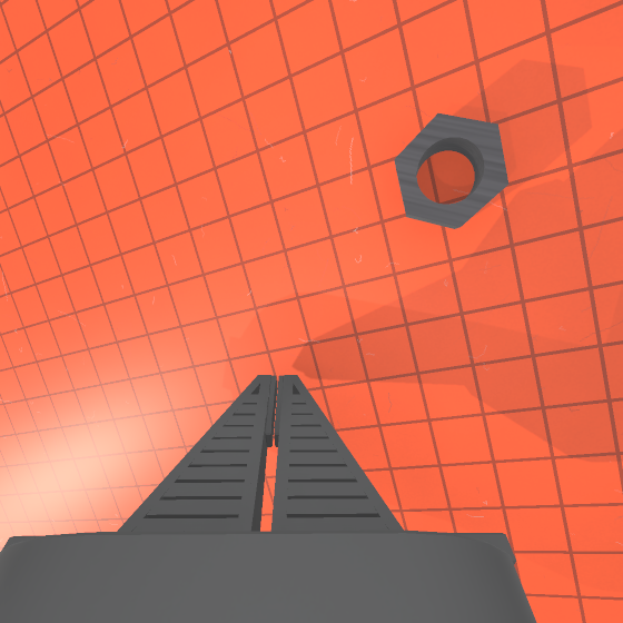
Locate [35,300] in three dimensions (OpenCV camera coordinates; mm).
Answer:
(-128, -5, 157)

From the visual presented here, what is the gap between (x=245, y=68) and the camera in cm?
11.1

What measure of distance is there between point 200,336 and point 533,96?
132 mm

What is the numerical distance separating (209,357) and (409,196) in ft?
0.31

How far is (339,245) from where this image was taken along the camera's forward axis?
0.11m

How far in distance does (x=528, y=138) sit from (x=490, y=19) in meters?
0.03

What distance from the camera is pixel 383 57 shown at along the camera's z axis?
10.0 cm

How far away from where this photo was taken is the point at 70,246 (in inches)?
5.72

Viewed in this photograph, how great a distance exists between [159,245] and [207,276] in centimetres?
2.4

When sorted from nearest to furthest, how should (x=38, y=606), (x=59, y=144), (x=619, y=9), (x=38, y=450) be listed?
1. (x=38, y=606)
2. (x=619, y=9)
3. (x=59, y=144)
4. (x=38, y=450)

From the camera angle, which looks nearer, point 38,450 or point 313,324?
point 313,324

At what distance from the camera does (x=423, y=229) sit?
0.348ft

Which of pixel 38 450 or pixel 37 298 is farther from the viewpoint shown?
pixel 38 450

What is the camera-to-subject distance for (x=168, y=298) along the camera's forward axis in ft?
0.45

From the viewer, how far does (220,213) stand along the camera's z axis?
12.4 centimetres

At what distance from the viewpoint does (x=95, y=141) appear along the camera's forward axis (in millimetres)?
132

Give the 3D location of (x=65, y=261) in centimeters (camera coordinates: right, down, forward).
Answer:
(-10.7, -2.2, 14.8)

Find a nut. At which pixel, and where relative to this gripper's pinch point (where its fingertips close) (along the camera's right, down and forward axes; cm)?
(462, 141), offset (5.2, -7.0, -3.3)
